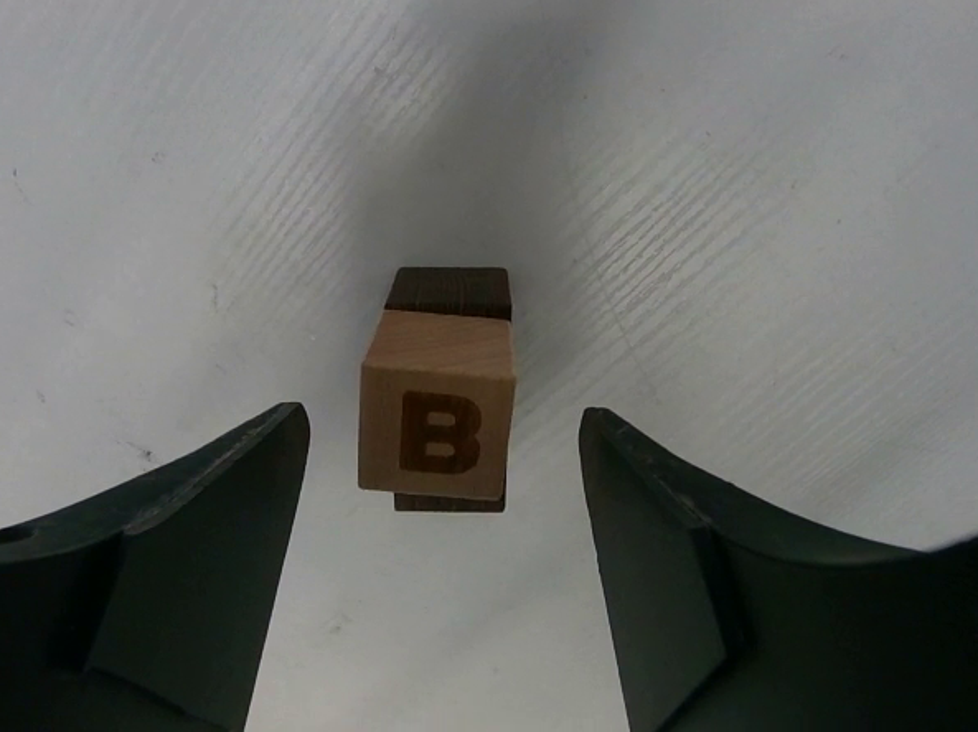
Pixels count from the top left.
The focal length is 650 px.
Q: Do you know how far the fingertips are from the tan cube? No need to be exact.
A: That's about 0.03 meters.
